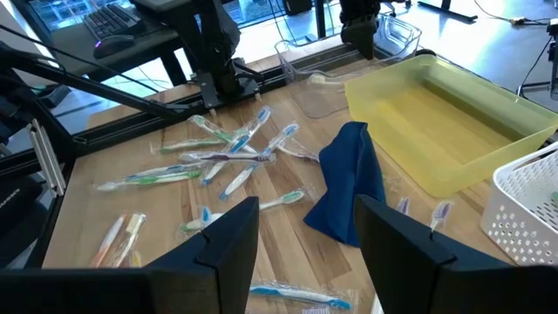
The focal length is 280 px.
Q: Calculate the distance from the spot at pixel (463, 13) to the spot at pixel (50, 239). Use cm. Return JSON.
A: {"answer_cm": 345.3}
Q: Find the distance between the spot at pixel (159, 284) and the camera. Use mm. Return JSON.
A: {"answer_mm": 36}
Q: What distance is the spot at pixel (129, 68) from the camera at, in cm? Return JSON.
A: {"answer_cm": 87.0}
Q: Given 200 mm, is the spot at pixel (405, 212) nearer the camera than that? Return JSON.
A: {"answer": false}
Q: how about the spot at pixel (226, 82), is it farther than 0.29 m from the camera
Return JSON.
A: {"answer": true}
